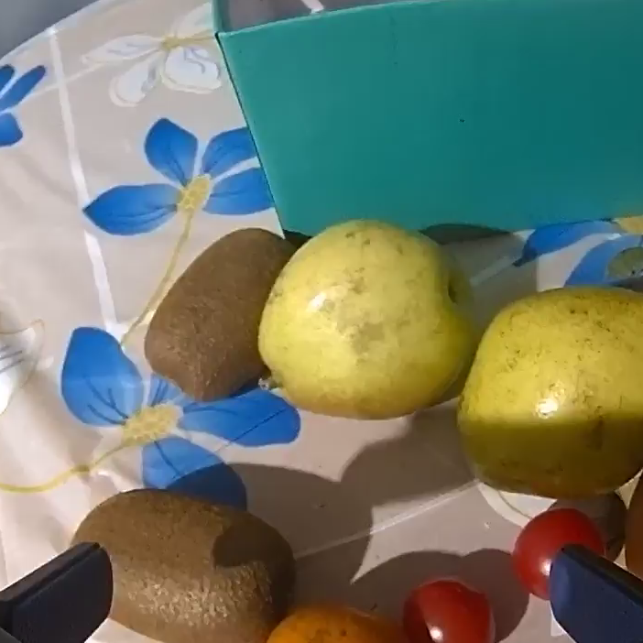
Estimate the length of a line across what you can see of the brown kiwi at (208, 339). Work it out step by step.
Real size ~ 6.0 cm
Opposite edges: (195, 398), (233, 232)
Size in pixels = sqrt((233 - 195)**2 + (398 - 232)**2) = 170 px
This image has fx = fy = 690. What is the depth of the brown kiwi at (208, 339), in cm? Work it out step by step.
Depth = focal length * real size / size in pixels = 690 * 6.0 / 170 = 24.4 cm
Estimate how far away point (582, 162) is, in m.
0.23
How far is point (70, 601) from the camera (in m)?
0.11
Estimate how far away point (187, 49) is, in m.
0.37
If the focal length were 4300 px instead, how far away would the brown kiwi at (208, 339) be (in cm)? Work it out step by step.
Depth = focal length * real size / size in pixels = 4300 * 6.0 / 170 = 151.8 cm
